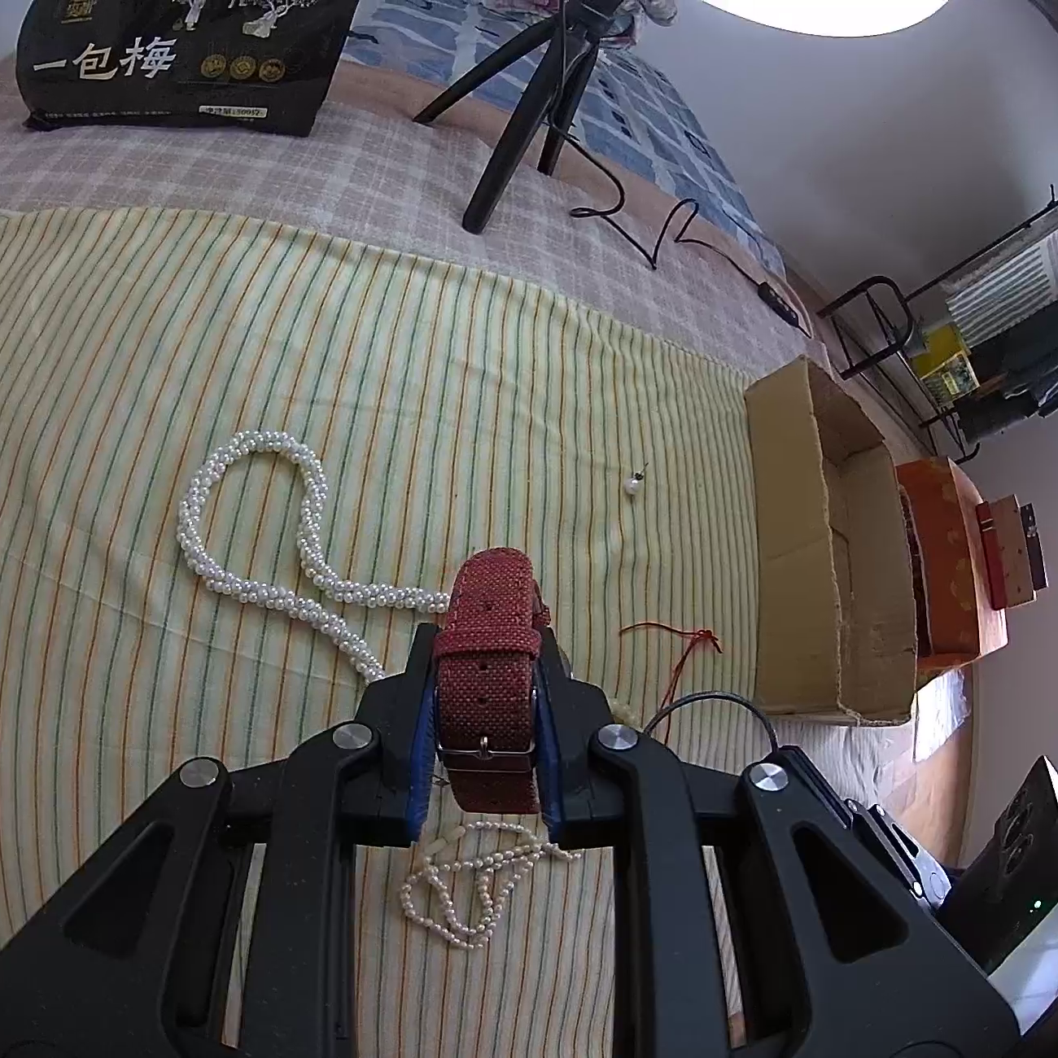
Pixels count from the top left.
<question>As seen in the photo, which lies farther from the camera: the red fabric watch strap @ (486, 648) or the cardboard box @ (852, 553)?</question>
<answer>the cardboard box</answer>
